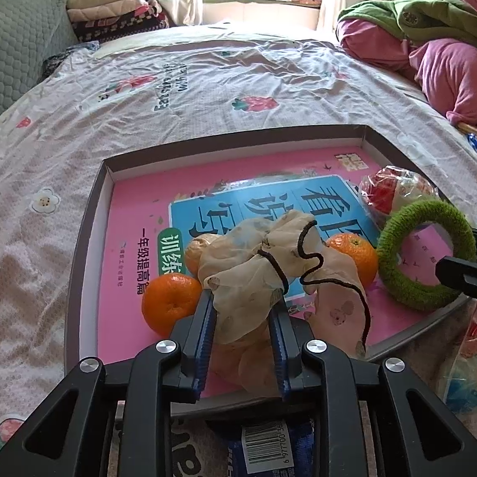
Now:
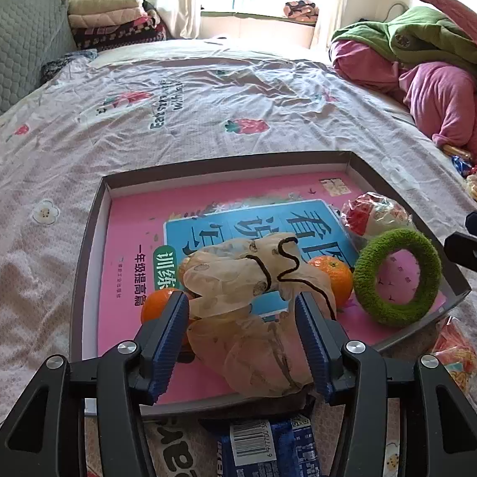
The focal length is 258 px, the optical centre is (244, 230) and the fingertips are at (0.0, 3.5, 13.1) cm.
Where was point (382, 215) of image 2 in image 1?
[408, 190]
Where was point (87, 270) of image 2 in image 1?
[86, 258]
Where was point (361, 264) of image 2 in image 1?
[383, 243]
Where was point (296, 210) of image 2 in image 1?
[311, 186]
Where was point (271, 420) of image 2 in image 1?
[289, 422]
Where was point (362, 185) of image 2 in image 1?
[379, 160]
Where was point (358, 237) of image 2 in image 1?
[383, 215]
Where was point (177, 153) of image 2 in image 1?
[183, 133]
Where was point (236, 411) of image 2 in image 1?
[249, 411]
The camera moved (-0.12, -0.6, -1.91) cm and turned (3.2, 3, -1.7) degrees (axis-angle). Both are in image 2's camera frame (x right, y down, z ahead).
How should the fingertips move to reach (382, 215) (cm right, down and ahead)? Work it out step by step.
In image 1: (408, 190)
Lens distortion: too large to triangulate
Estimated depth: about 18.5 cm
Right of the camera: about 11.0 cm
Down from the camera: about -1.3 cm
Offset = (right, down, depth) - fingertips = (11.0, -1.3, 18.5) - (0.0, 3.5, 13.1) = (11.0, -4.8, 5.4) cm
Is that point where the fingertips would close? no
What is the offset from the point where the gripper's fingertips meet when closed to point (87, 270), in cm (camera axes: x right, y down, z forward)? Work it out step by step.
In image 1: (86, 258)
Lens distortion: large, but it mostly cancels out here
Corrected for the turn = (86, 258) rotated by (-3.2, -3, 1.7) degrees = (65, 269)
Shift in x = 65 - 87 = -22 px
Pixels from centre = 65 - 244 = -179 px
Depth = (focal length * move right - pixels from centre * move ahead) / shift = (258 * (-0.12) - (-179) * (-1.91)) / (-22) = (-30.96 - 341.89) / (-22) = -372.85 / (-22) = 16.9 cm
Right of the camera: about -11.9 cm
Down from the camera: about 3.0 cm
Offset = (right, down, depth) - fingertips = (-11.9, 3.0, 16.9) - (0.0, 3.5, 13.1) = (-11.9, -0.5, 3.8) cm
Is that point where the fingertips would close? no
